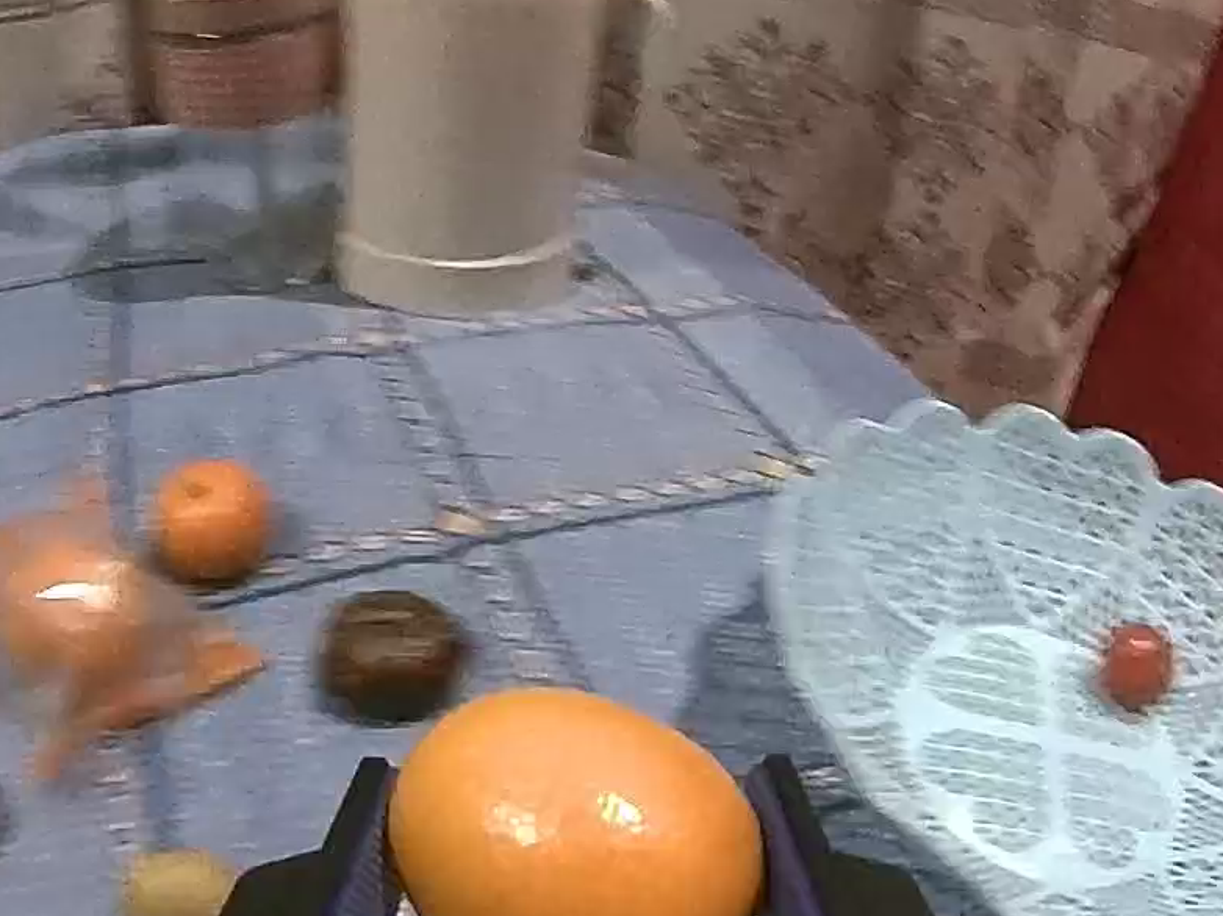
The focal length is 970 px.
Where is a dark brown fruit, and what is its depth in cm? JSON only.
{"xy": [390, 657], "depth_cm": 26.2}
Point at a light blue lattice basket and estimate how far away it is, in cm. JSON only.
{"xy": [954, 571], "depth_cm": 32.1}
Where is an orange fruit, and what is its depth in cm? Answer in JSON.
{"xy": [571, 846], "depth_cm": 9.6}
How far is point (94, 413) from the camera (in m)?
0.358
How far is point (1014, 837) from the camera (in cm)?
25.1
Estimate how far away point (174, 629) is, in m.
0.258
